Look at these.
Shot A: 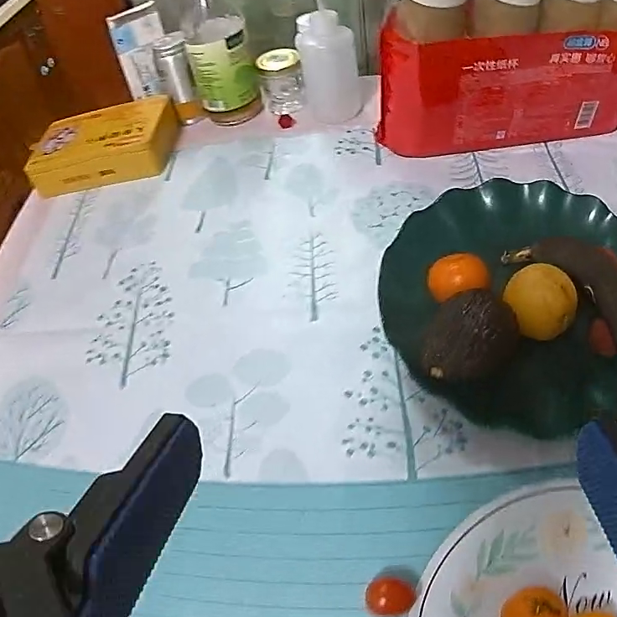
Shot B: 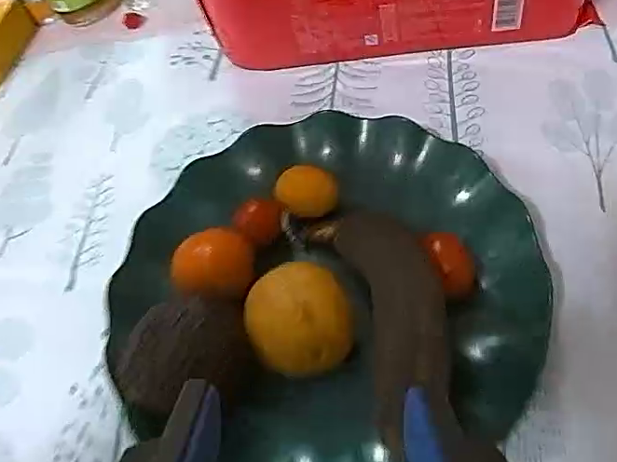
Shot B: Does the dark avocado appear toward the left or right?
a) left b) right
a
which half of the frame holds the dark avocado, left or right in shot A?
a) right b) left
a
